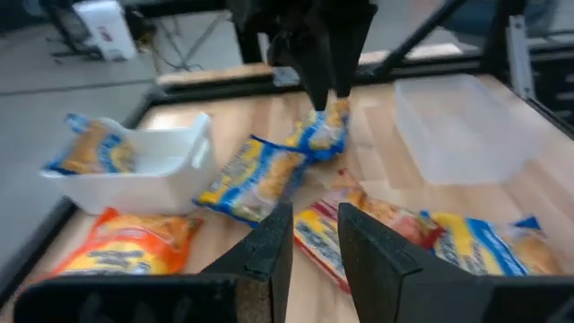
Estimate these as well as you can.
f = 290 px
Left/right direction to push the blue packet at [317, 137] to the orange Maruchan packet at [136, 245]: left.
In image terms, the vertical direction the blue packet at [317, 137] must move to reach the orange Maruchan packet at [136, 245] is down.
Horizontal move in the image needed to bring the orange Maruchan packet at [136, 245] to the blue-and-yellow packet at [257, 179]: right.
The way the blue-and-yellow packet at [257, 179] must go, vertically in the frame, to land at the orange Maruchan packet at [136, 245] is down.
